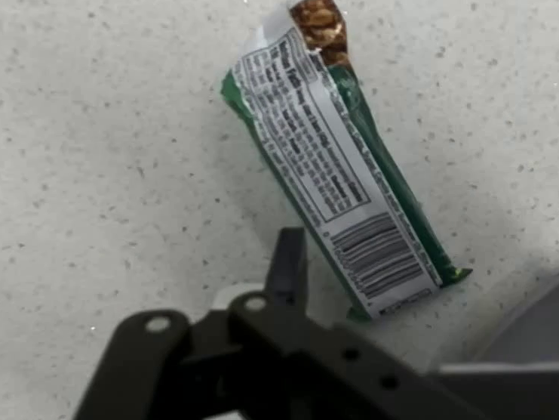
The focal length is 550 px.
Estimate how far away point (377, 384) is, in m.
0.08
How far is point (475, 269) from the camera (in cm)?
24.1
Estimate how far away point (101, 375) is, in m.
0.09
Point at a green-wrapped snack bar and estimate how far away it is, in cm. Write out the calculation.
Pixel: (290, 86)
Endpoints: (265, 20), (406, 303)
Apparent size = √((406 − 265)² + (303 − 20)²) = 316 px
Real size ≈ 12.1 cm
Depth = focal length × real size ÷ apparent size = 550 × 12.1 ÷ 316 = 21.1 cm
